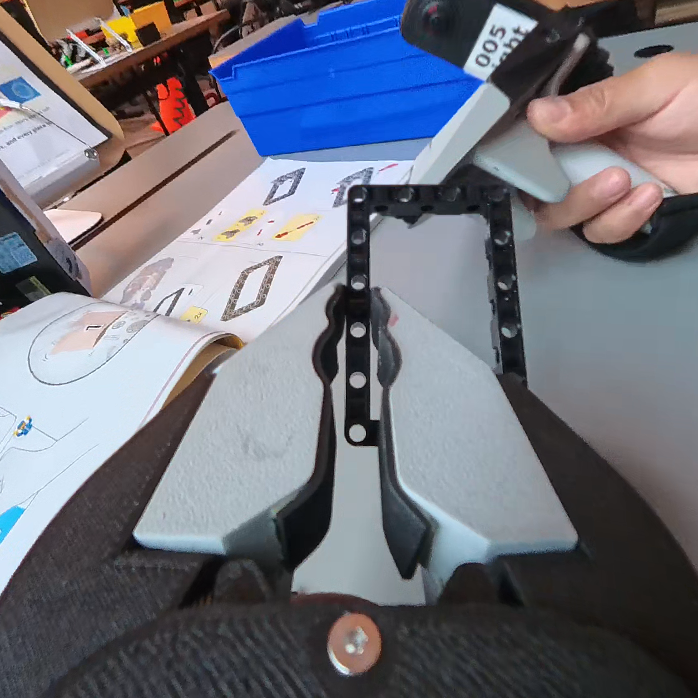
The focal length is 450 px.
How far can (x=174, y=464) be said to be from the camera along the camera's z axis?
0.077 meters

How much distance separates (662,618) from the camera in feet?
0.184

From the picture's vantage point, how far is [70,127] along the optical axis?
48.1cm

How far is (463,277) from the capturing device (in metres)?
0.278

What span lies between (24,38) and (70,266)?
0.306 metres

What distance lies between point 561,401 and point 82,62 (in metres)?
2.381

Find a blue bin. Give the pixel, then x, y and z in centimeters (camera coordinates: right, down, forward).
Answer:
(346,87), at (-0.2, -26.1, 43.2)

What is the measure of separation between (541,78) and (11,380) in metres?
0.333

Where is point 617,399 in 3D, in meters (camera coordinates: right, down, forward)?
(0.117, 0.021, 0.193)

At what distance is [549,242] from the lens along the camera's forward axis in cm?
27.8

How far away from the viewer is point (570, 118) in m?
0.194

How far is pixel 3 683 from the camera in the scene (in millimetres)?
53

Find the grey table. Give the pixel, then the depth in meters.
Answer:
(635,433), 0.180 meters

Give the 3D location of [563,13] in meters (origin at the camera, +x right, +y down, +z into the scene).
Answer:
(0.102, -0.160, 0.203)

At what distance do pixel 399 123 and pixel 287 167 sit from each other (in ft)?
0.412

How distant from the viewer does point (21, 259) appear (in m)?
0.351
